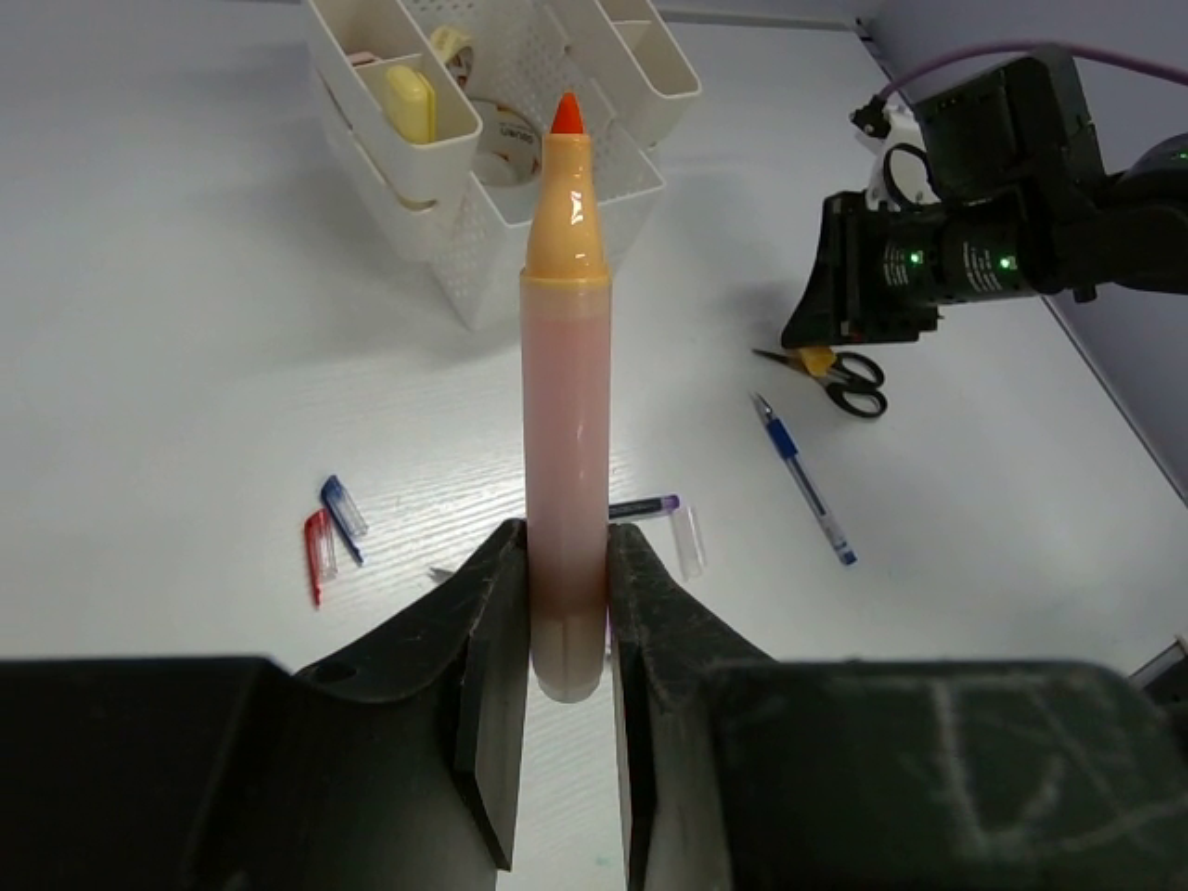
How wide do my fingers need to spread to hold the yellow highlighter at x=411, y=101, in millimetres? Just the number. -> 24
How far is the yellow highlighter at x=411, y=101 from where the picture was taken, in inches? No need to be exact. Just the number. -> 13
